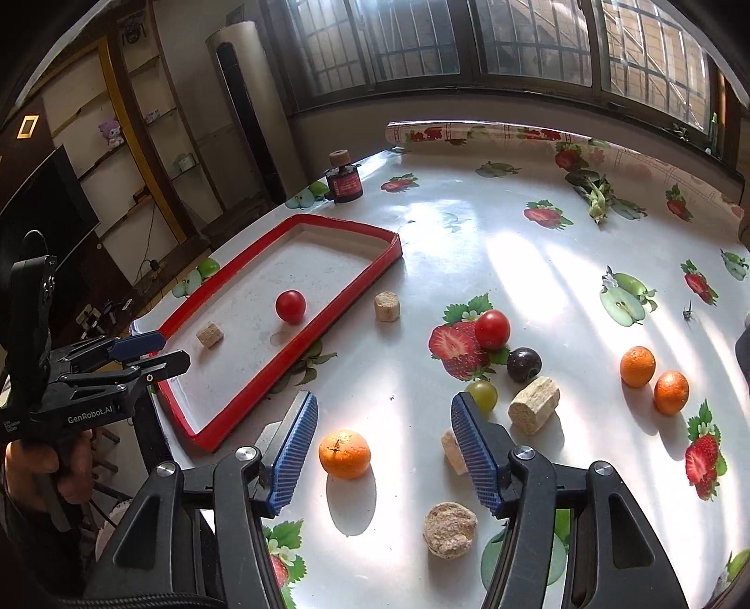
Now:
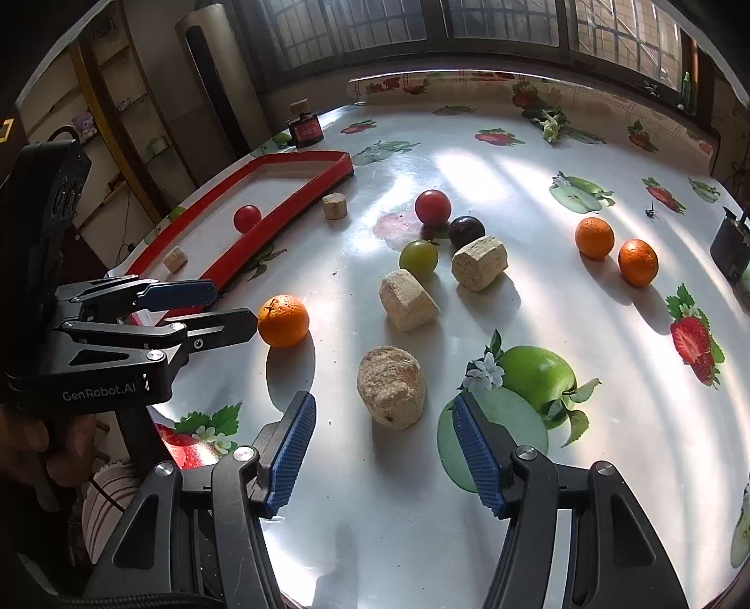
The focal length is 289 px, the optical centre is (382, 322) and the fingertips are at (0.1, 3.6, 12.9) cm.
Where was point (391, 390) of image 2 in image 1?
[454, 543]
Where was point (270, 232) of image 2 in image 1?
[318, 330]
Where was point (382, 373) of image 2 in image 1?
[447, 527]
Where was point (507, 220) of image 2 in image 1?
[561, 342]
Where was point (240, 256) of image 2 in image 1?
[288, 358]
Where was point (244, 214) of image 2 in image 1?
[288, 301]
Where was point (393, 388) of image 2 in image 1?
[455, 542]
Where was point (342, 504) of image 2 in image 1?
out of view
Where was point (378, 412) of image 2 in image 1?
[440, 555]
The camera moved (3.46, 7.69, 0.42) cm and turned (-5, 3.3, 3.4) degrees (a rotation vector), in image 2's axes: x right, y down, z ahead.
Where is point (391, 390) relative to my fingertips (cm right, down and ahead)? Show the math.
In image 1: (454, 543)
Lens distortion: too large to triangulate
Estimated depth ≈ 12.8 cm
Right of the camera = (x - centre x) * depth / focal length = (391 - 382) * 12.8 / 289 = 0.4 cm
Down from the camera = (y - centre y) * depth / focal length = (390 - 322) * 12.8 / 289 = 3.0 cm
From the fingertips = (right, down, depth) - fingertips = (0.4, 3.0, 12.8) - (0.1, 3.6, 12.9) = (0.3, -0.6, -0.1) cm
Would closing now pinch that exact spot? yes
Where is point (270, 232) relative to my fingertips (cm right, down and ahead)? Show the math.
In image 1: (318, 330)
Lens distortion: too large to triangulate
Estimated depth ≈ 25.4 cm
Right of the camera ≈ -10.8 cm
Down from the camera ≈ -8.7 cm
From the fingertips = (right, down, depth) - fingertips = (-10.8, -8.7, 25.4) - (0.1, 3.6, 12.9) = (-10.9, -12.3, 12.5) cm
Would closing now pinch that exact spot? no
